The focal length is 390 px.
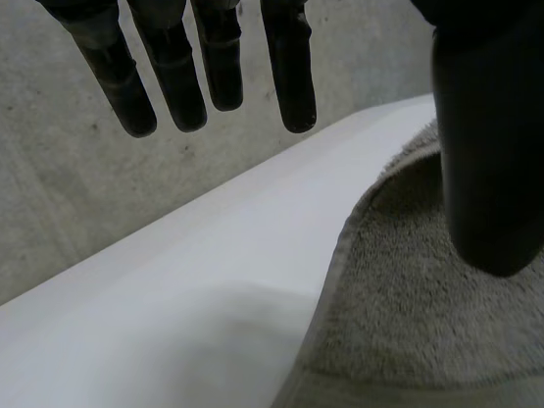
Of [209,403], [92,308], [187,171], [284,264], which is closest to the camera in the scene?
[209,403]

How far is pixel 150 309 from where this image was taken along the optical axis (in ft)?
1.052

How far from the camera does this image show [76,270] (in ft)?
1.580

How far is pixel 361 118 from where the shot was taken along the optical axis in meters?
0.771

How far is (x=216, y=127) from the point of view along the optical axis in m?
0.643

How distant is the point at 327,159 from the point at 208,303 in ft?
1.035

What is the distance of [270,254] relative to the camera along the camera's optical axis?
13.10 inches

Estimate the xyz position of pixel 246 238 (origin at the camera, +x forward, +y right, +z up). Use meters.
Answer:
(0.386, -0.025, -0.035)

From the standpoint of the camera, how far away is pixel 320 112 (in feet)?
2.638

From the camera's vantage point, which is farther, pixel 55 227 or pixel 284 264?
pixel 55 227

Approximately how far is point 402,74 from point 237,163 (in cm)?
59.6

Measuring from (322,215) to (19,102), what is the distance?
15.30 inches

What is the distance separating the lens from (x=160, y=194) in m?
0.581

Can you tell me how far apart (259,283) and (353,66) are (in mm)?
721

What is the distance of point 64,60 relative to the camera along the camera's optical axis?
1.643ft

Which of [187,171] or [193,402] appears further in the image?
[187,171]

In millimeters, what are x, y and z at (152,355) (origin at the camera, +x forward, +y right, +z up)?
(262, -80, -102)

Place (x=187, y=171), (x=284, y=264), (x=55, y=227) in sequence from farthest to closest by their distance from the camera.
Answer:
(x=187, y=171) > (x=55, y=227) > (x=284, y=264)

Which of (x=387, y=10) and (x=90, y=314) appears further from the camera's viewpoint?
(x=387, y=10)

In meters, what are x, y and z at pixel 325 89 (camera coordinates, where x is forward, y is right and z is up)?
(0.816, 0.116, 0.244)

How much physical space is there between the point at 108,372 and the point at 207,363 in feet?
0.269

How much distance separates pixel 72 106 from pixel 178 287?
1.030ft

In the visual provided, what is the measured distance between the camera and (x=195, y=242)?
429 mm
